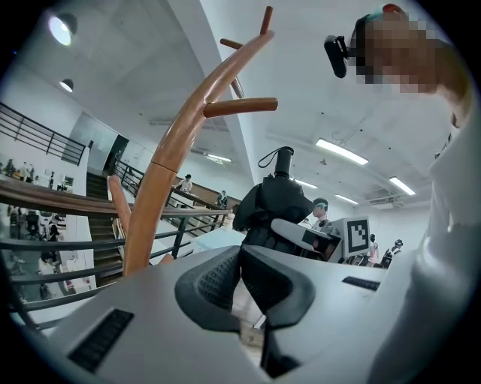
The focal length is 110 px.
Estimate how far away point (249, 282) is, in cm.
8.7
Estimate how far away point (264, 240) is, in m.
0.17
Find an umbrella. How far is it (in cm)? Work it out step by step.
Location: (275, 206)
Opposite edges: (249, 191), (314, 208)
Size in the image = sqrt((314 - 249)^2 + (208 - 191)^2) = 67 px
Actual size: about 12.4 cm
Distance from the camera = focal length * actual size / size in the image = 110 * 12.4 / 67 = 20.4 cm
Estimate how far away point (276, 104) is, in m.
0.12
